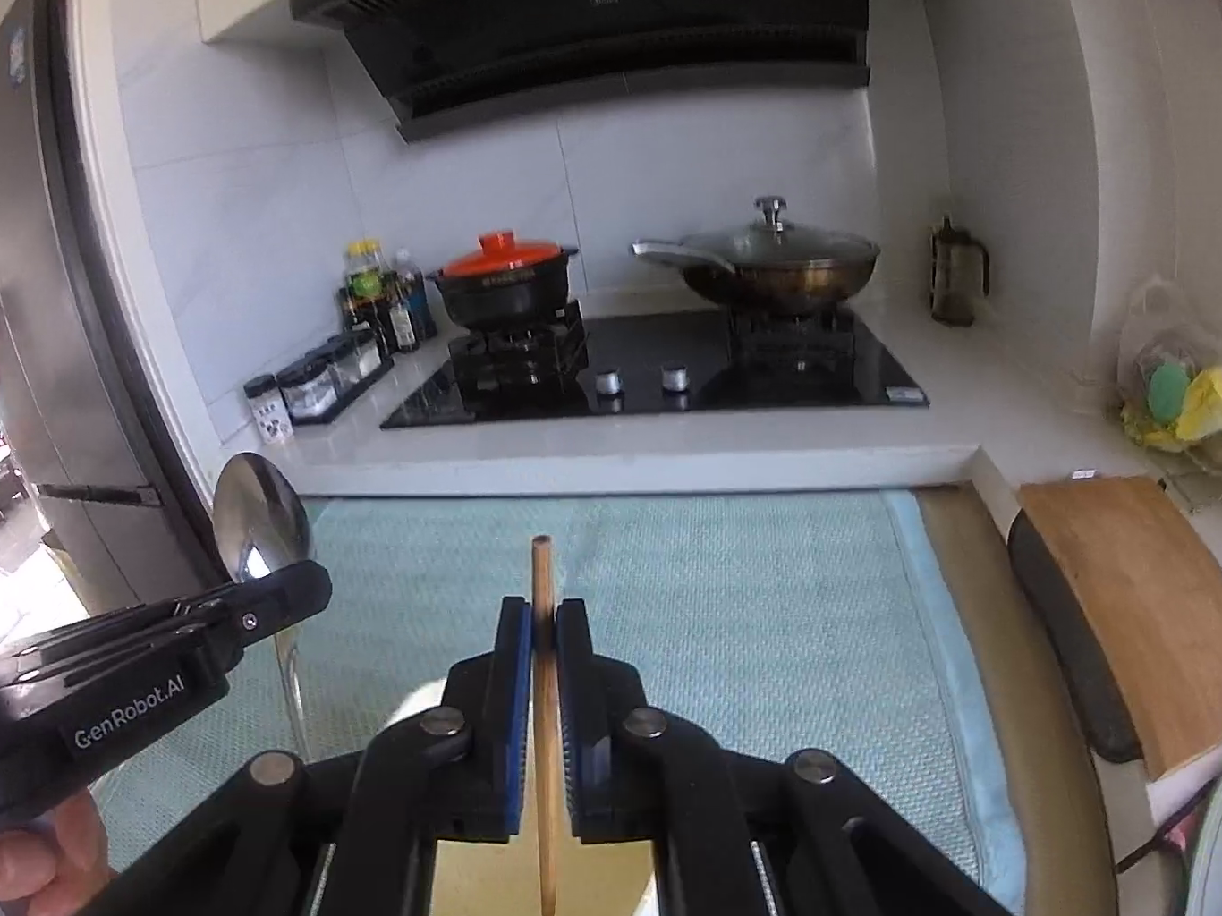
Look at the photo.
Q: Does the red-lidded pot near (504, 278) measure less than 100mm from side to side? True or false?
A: false
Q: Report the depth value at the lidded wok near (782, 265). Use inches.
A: 24.0in
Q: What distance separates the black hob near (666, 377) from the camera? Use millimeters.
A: 696mm
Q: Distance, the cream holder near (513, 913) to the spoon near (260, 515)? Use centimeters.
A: 28.0cm
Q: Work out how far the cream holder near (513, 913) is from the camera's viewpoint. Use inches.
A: 10.1in
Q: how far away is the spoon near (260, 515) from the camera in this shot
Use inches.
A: 7.7in
